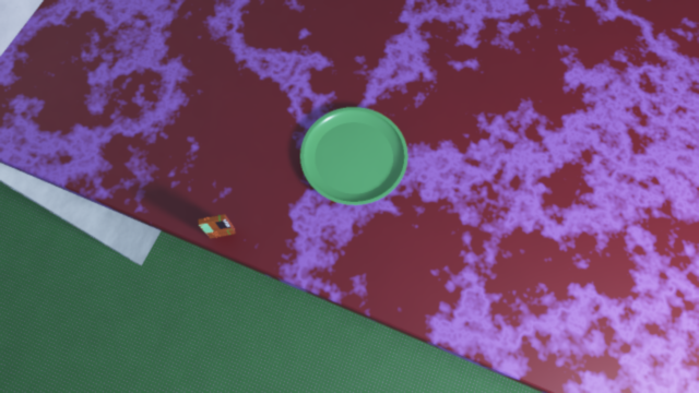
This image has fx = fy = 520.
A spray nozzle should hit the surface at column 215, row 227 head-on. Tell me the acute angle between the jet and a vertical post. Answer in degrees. 89
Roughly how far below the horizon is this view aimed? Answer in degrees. 70
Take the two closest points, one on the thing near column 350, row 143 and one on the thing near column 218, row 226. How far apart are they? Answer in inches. 5
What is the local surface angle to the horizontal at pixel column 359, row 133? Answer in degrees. 0
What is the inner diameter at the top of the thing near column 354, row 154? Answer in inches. 5
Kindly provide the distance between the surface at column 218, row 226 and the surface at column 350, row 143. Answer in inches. 8
